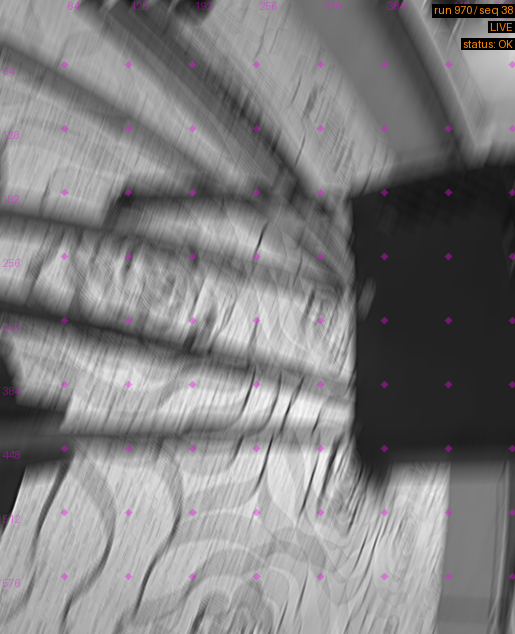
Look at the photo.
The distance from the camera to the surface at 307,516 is 9.4 inches.
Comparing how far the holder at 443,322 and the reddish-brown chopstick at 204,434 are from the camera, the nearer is the reddish-brown chopstick.
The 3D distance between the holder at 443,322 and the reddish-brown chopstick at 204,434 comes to 7.3 inches.
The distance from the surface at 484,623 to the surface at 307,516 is 36.4 inches.
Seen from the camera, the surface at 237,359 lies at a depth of 8.1 inches.
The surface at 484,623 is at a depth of 33.5 inches.
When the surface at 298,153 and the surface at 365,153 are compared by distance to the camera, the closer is the surface at 298,153.
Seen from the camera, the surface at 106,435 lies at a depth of 5.5 inches.
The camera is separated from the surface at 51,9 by 6.1 inches.
